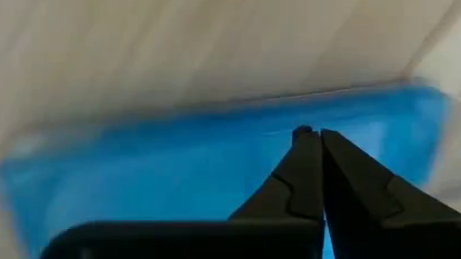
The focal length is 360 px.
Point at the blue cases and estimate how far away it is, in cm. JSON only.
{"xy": [257, 123], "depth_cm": 17.9}
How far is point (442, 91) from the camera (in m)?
0.217
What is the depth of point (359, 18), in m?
0.176
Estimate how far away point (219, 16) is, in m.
0.155
